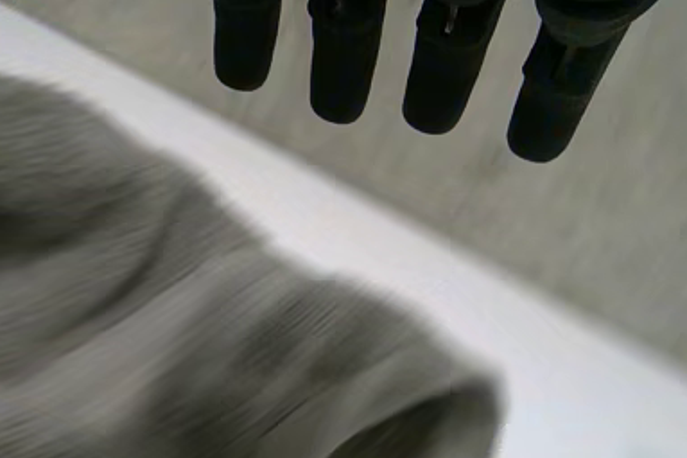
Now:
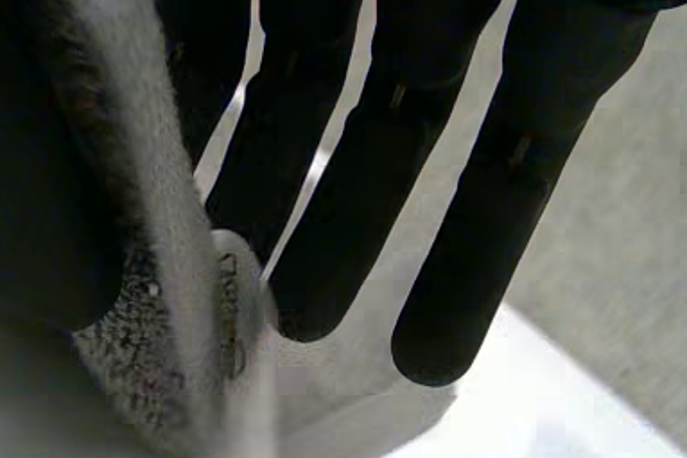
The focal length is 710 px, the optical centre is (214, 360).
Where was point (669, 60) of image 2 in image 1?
[674, 19]
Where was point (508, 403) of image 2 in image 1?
[594, 446]
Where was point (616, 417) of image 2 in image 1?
[686, 400]
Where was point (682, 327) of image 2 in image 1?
out of view
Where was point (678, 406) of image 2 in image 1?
out of view
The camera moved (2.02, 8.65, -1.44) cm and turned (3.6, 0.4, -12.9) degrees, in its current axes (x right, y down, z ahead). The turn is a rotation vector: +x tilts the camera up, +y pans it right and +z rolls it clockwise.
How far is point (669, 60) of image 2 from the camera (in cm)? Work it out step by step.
Same point in image 1: (674, 19)
Lens distortion: too large to triangulate
Depth by eye ≈ 48.3 cm
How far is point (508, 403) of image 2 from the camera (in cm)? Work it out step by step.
Same point in image 1: (594, 446)
Lens distortion: small
Corrected for the turn = (594, 446) rotated by (-3.6, -0.4, 12.9) degrees = (559, 574)
Shift in y = 574 − 403 = 171 px
Pixels from centre = 574 − 360 = 214 px
Depth = (focal length × move down − pixels from centre × move ahead) / shift = (710 × 8.65 − 214 × (-1.44)) / 171 = (6141.5 − (-308.16)) / 171 = 6449.66 / 171 = 37.7 cm
